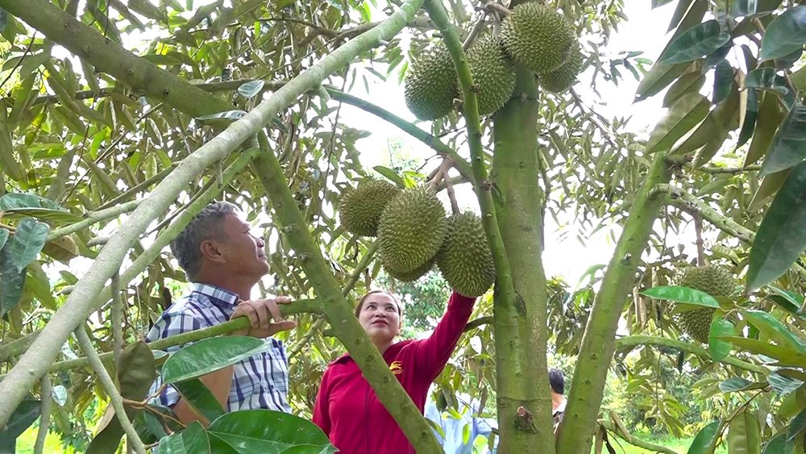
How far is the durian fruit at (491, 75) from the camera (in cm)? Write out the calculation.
Edges: (484, 35), (500, 109)
True size: about 14.3 cm
Apparent size = sqrt((500 - 484)^2 + (109 - 35)^2) = 76 px
Focal length: about 660 px
Depth = focal length * true size / apparent size = 660 * 14.3 / 76 = 124.2 cm
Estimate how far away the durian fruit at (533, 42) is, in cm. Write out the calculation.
Edges: (504, 18), (569, 54)
True size: about 14.5 cm
Apparent size = sqrt((569 - 504)^2 + (54 - 18)^2) = 74 px
Depth = focal length * true size / apparent size = 660 * 14.5 / 74 = 129.3 cm
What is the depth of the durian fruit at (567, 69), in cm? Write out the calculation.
Edges: (540, 87), (580, 48)
True size: about 12.1 cm
Apparent size = sqrt((580 - 540)^2 + (87 - 48)^2) = 56 px
Depth = focal length * true size / apparent size = 660 * 12.1 / 56 = 142.6 cm
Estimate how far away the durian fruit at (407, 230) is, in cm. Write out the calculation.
Edges: (411, 188), (411, 272)
True size: about 16.8 cm
Apparent size = 272 - 188 = 84 px
Depth = focal length * true size / apparent size = 660 * 16.8 / 84 = 132.0 cm
